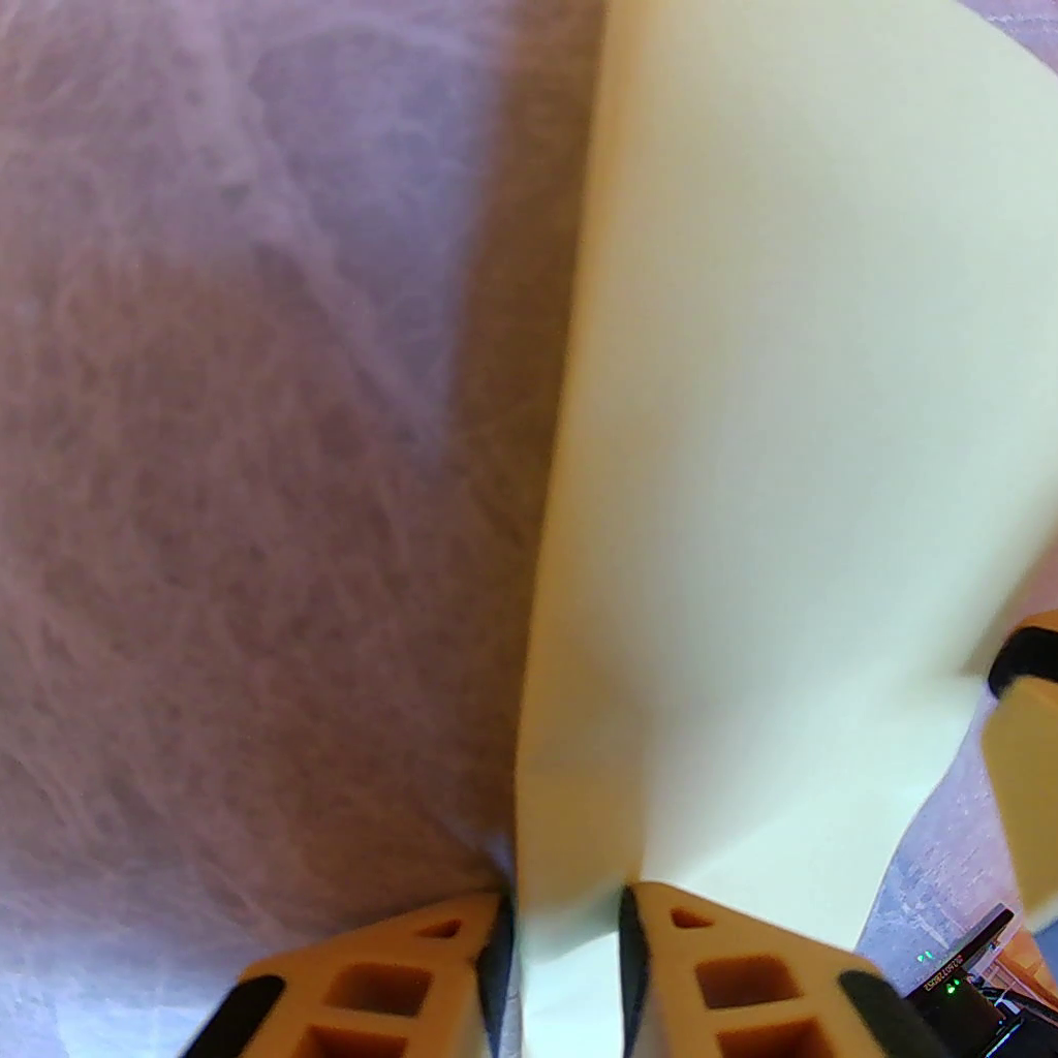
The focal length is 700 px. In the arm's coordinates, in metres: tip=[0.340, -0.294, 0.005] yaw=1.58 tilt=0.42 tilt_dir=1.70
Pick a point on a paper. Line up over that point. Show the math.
Paper: pixel (876, 270)
Where the gripper would land: (504, 876)
Gap right in the image ~ 0.046 m
Gap up in the image ~ 0.083 m
Image right, in the arm's axes = (cos(yaw), sin(yaw)) = (cos(1.58), sin(1.58)) = (-0.009, 1.000)
Image up, in the arm's axes = (-sin(yaw), cos(yaw)) = (-1.000, -0.009)
Move = gap right * image right + gap up * image up = 0.046 * (-0.009, 1.000) + 0.083 * (-1.000, -0.009) = (-0.083, 0.045) m
Goal = tip + move = (0.340, -0.294) + (-0.083, 0.045) = (0.257, -0.249) m
Distance to move = sqrt((-0.083)**2 + 0.045**2) = 0.094 m
Already lined up (within 0.02 m)? 0.094 >= 0.02, so no
